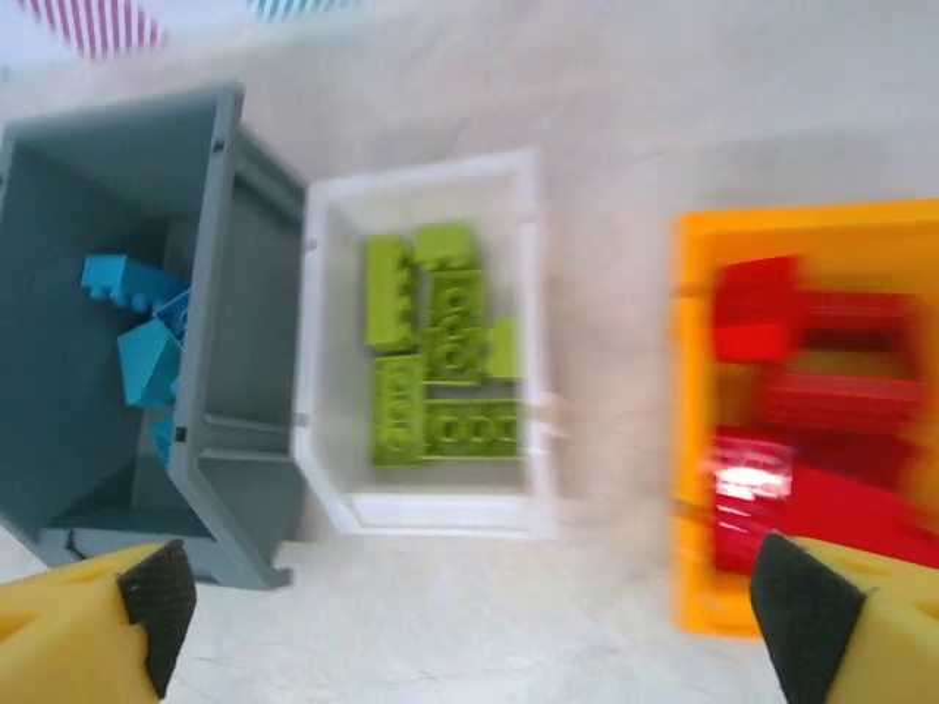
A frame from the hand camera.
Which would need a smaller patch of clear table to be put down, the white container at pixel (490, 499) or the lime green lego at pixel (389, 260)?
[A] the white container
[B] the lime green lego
B
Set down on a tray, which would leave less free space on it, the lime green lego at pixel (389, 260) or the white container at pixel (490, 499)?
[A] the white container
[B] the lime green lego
A
